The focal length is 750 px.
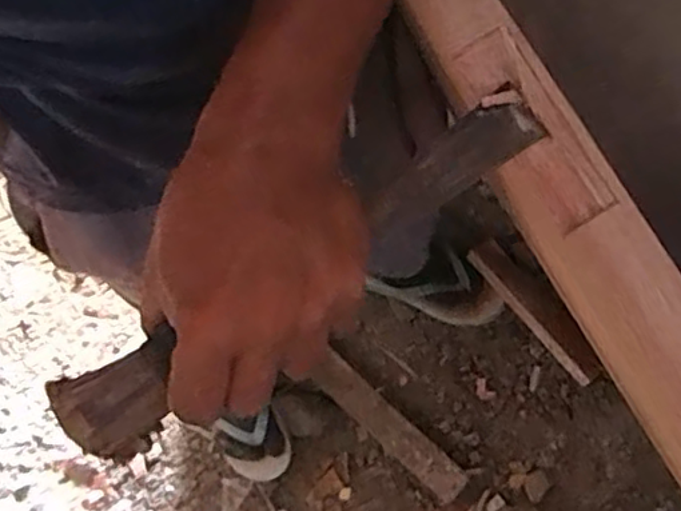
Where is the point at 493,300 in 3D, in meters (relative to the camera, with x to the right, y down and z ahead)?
(0.224, 0.066, 1.063)

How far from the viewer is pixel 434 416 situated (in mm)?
1093

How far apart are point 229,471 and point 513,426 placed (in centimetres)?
42.0

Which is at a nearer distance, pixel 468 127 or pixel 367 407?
pixel 468 127

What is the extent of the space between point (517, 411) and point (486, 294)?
179mm

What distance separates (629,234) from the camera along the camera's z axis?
1.033ft

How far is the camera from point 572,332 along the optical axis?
1.028 m

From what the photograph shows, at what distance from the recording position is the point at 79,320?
1221mm

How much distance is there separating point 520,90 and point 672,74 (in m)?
0.401

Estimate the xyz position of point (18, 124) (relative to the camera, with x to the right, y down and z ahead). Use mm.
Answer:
(-185, -76, 466)

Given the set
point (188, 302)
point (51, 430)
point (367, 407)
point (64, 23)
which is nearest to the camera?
point (188, 302)

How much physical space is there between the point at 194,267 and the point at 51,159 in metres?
0.234

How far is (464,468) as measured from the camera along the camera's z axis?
3.467ft

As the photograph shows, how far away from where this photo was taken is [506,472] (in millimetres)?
1046

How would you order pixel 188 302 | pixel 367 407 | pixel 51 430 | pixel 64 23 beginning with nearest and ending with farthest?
pixel 188 302
pixel 64 23
pixel 367 407
pixel 51 430

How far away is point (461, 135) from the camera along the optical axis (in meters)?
0.338

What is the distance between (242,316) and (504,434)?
85.3cm

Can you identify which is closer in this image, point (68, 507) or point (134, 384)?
point (134, 384)

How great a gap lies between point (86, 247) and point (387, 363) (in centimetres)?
64.1

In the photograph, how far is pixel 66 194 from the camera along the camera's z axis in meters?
0.517

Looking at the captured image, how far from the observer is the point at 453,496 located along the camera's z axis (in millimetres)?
1018

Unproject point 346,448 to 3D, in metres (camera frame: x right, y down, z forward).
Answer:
(0.013, 0.285, 1.101)

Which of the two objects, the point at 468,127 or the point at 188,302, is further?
the point at 468,127
